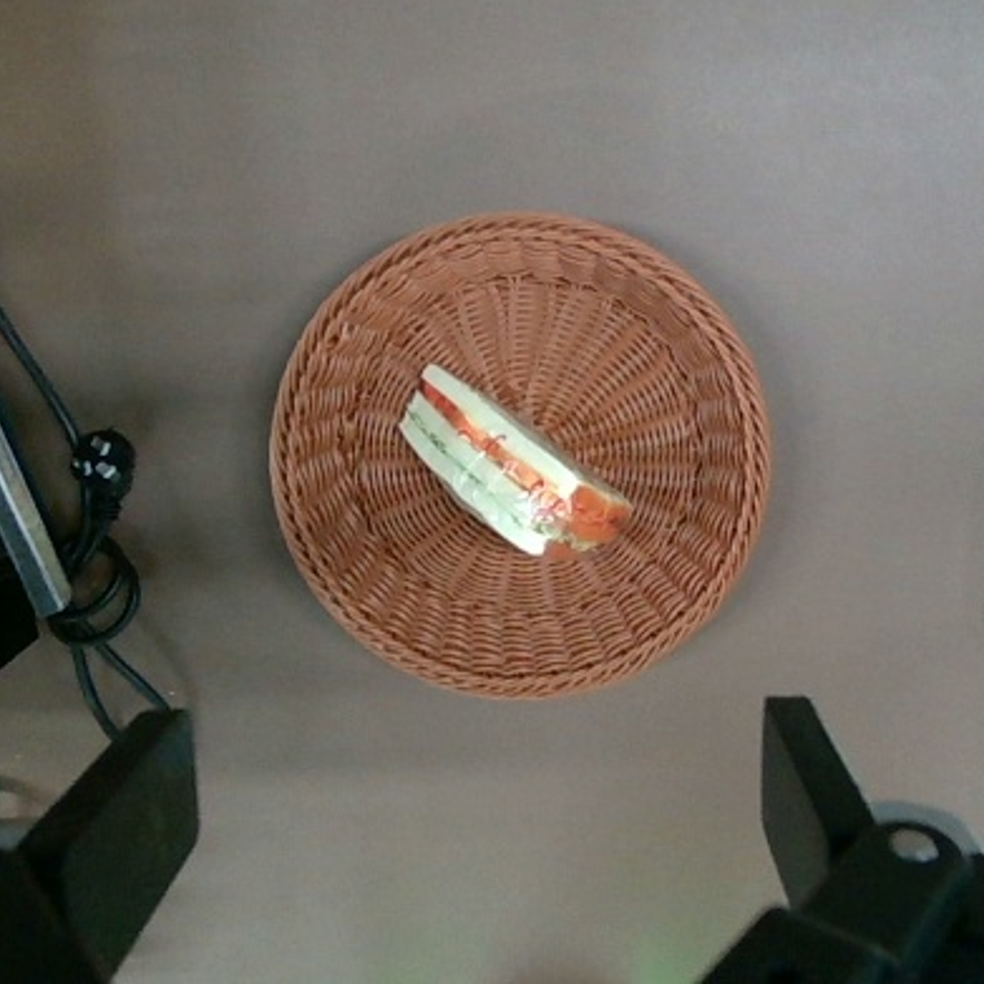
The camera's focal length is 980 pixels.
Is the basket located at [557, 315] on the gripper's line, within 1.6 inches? Yep
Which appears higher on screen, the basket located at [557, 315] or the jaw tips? The basket located at [557, 315]
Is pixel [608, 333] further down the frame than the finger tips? Nope
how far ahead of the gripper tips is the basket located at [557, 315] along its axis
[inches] Approx. 17.6 inches
